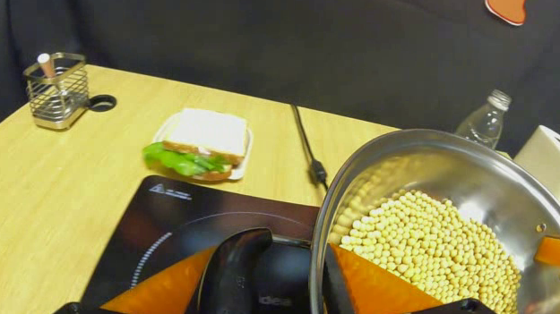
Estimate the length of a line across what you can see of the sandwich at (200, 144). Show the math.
Real span: about 11.7 cm
Edges: (161, 137), (246, 152)
Span in the image = sqrt((246 - 161)^2 + (152 - 137)^2) = 86 px
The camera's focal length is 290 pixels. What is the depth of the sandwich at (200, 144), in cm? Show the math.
Distance from the camera = focal length * real span / span in the image = 290 * 11.7 / 86 = 39.5 cm
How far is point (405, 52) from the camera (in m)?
0.593
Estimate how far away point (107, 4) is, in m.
0.554
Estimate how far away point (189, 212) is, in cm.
26.8
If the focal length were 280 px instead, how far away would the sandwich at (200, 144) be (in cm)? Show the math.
Distance from the camera = focal length * real span / span in the image = 280 * 11.7 / 86 = 38.1 cm
